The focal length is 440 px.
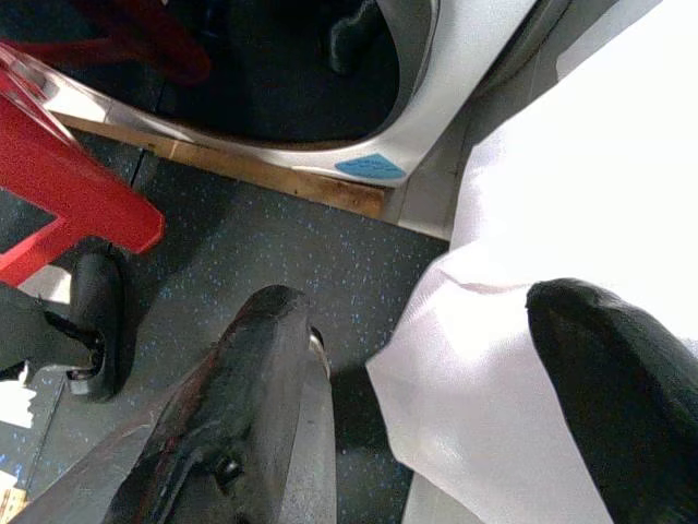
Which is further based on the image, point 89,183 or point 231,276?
point 231,276

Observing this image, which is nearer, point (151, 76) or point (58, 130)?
point (58, 130)

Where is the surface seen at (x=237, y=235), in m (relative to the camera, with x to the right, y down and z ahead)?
(-0.160, -0.033, 0.629)

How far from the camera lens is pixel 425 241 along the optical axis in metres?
0.643

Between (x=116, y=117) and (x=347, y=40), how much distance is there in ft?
1.260

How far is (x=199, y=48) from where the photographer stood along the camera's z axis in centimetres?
58.2

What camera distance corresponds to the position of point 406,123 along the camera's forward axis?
450mm

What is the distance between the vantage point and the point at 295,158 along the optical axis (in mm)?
629

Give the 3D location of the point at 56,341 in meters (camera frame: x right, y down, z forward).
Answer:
(-0.314, 0.088, 0.471)

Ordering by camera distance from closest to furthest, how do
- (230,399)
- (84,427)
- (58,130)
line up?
(230,399)
(58,130)
(84,427)

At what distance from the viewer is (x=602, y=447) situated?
0.251 ft

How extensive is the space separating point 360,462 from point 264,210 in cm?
37.9

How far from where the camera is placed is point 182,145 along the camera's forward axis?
2.301 ft

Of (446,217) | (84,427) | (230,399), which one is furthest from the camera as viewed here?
(446,217)

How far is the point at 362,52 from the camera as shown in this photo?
0.575 meters

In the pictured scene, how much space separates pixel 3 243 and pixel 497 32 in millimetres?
686

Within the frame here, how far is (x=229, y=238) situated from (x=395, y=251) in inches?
9.36

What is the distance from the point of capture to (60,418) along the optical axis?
599 mm

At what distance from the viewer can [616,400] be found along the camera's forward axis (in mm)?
71

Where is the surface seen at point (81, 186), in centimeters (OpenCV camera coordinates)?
(-28.3, -7.7, 46.4)

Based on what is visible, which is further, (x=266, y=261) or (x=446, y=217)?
(x=446, y=217)

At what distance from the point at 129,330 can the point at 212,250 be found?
158 millimetres

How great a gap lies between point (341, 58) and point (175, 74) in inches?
9.02
